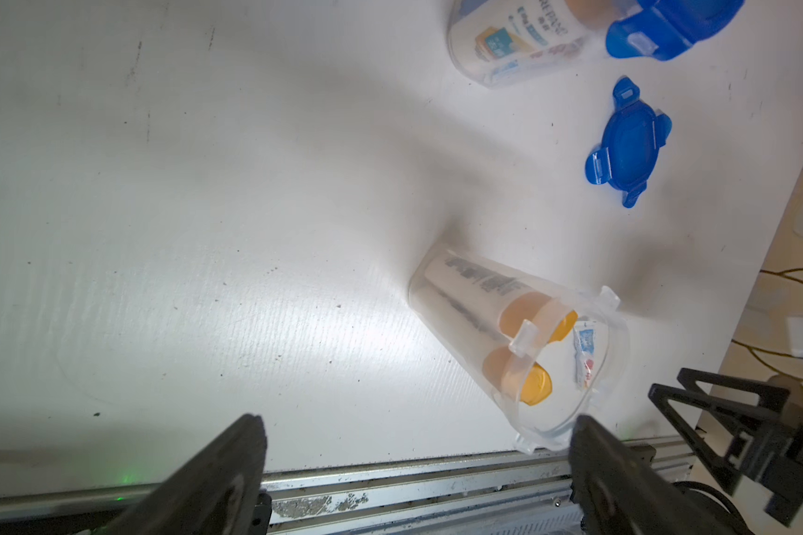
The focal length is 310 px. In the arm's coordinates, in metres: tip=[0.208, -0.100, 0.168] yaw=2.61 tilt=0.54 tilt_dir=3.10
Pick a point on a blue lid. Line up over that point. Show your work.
Blue lid: pixel (637, 130)
Spot straight below the gripper: (319, 284)
Gap right in the picture ~ 0.333 m
Gap up in the picture ~ 0.117 m
Picture right, in the arm's axes = (cos(yaw), sin(yaw)) = (cos(2.61), sin(2.61)) = (-0.862, 0.507)
Picture up, in the arm's axes = (-sin(yaw), cos(yaw)) = (-0.507, -0.862)
Move = gap right * picture right + gap up * picture up = 0.333 * (-0.862, 0.507) + 0.117 * (-0.507, -0.862) = (-0.346, 0.068) m
Target = tip + move = (0.208, -0.100) + (-0.346, 0.068) = (-0.138, -0.032) m
Distance to move = sqrt((-0.346)**2 + 0.068**2) = 0.353 m
Lined up already (within 0.02 m)? 0.353 >= 0.02, so no
